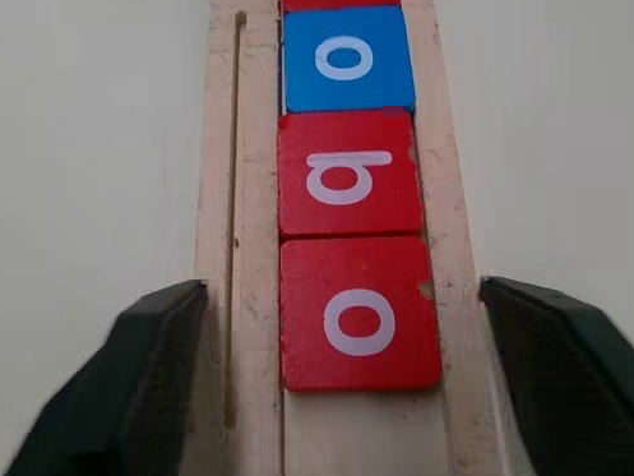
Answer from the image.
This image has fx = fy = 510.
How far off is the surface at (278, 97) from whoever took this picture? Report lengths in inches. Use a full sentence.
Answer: The estimated depth of the surface at (278, 97) from the camera is 4.7 inches.
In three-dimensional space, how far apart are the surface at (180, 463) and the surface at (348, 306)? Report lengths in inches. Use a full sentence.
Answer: The straight-line distance between the surface at (180, 463) and the surface at (348, 306) is 1.6 inches.
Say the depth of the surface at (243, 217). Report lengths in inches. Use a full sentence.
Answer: The photo places the surface at (243, 217) at a depth of 4.3 inches.
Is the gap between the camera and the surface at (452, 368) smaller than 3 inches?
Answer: no
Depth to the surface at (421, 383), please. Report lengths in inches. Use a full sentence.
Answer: The distance from the camera to the surface at (421, 383) is 3.5 inches.
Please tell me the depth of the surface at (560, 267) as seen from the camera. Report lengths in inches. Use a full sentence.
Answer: In camera coordinates, the surface at (560, 267) has a depth of 4.5 inches.
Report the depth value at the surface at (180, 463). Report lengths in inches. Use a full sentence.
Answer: Seen from the camera, the surface at (180, 463) lies at a depth of 3.3 inches.
